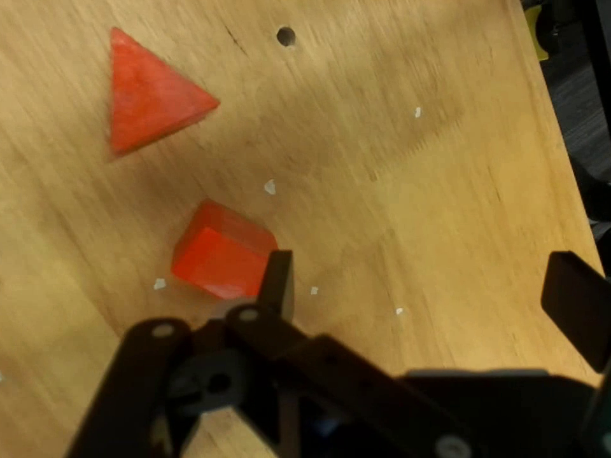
closer to camera (point x=298, y=182 vs point x=340, y=383) ... point x=340, y=383
camera-to-point x=143, y=59 distance ... 23.1 centimetres
depth to point x=352, y=115 ... 27.2 centimetres
range to point x=391, y=168 ... 28.5 centimetres
point-to-point distance point x=391, y=168–point x=104, y=187 ... 15.9 centimetres
